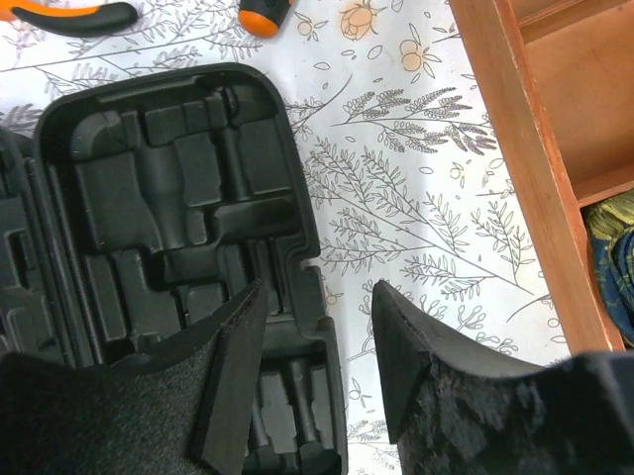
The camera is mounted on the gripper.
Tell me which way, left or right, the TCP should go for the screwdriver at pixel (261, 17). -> left
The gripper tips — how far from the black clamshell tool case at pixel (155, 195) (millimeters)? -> 130 millimeters
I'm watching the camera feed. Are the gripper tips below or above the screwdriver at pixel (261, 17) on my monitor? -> below
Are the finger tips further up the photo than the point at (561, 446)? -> yes
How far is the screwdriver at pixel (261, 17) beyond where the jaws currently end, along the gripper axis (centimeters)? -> 13.2 centimeters
